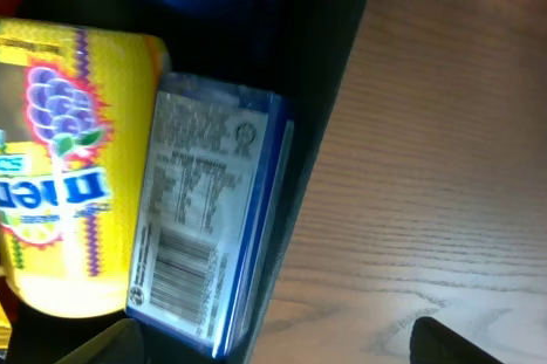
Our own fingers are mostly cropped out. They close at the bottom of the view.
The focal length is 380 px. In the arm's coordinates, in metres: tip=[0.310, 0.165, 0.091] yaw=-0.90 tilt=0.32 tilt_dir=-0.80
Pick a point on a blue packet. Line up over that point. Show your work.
Blue packet: pixel (217, 238)
Going straight down, the gripper lands at: (249, 299)
Error right in the image ≈ -0.008 m
Error up in the image ≈ 0.019 m
Image right, in the arm's axes = (cos(yaw), sin(yaw)) = (cos(-0.90), sin(-0.90)) = (0.622, -0.783)
Image up, in the arm's axes = (-sin(yaw), cos(yaw)) = (0.783, 0.622)
Move = error right × image right + error up × image up = -0.008 × (0.622, -0.783) + 0.019 × (0.783, 0.622) = (0.010, 0.018) m
New position = tip + move = (0.310, 0.165) + (0.010, 0.018) = (0.320, 0.183) m
Distance to move = √(0.010² + 0.018²) = 0.021 m
Lined up to begin with (within 0.02 m)? 0.021 ≥ 0.02, so no
